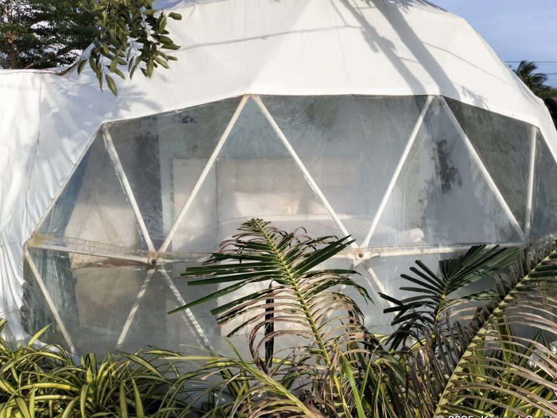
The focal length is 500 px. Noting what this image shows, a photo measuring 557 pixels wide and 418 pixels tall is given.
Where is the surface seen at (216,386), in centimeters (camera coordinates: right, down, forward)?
(-38, 108, 309)

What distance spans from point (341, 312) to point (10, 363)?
252 cm

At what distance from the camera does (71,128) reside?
472 centimetres

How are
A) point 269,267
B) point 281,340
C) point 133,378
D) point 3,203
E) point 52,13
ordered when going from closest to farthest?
point 269,267, point 133,378, point 281,340, point 3,203, point 52,13

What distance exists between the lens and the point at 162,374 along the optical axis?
3.76 m

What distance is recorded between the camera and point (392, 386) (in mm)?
2349

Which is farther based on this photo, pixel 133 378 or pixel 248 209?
pixel 248 209

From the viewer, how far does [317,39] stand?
14.5ft

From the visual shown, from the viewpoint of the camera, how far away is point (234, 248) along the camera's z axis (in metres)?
3.92

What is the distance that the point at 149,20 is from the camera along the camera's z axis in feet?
11.3

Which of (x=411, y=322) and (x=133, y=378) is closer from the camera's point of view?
(x=411, y=322)

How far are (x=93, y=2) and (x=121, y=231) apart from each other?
6.10ft

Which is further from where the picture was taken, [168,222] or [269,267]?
[168,222]

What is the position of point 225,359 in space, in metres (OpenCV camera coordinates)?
(-0.37, 1.04, 3.49)

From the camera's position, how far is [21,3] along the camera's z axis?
13.7 m

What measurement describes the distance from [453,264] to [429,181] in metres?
1.34

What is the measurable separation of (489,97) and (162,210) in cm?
318

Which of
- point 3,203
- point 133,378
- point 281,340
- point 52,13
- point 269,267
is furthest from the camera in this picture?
point 52,13

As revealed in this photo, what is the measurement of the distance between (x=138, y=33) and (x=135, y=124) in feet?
3.54

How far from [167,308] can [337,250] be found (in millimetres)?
2110

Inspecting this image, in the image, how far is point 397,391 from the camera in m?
2.34

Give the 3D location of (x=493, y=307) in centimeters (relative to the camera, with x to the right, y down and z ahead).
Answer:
(93, 42, 214)

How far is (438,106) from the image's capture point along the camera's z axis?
4.34 m
